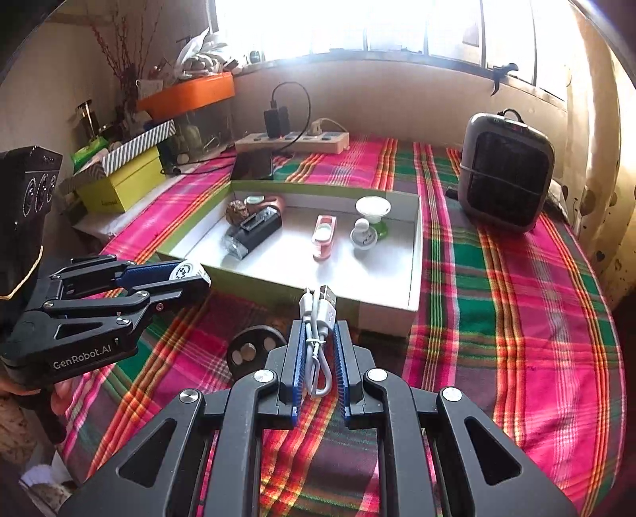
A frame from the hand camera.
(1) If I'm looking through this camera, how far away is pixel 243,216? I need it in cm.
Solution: Its depth is about 27.0 cm.
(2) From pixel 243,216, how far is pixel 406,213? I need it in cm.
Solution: About 18.5 cm, straight-line.
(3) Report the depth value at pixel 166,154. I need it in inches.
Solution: The camera is 21.0 in from pixel 166,154.
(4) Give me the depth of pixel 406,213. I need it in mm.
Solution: Pixel 406,213 sits about 254 mm away.
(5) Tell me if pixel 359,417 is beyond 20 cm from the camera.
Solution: nope
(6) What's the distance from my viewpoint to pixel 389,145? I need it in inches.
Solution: 18.4 in from the camera.
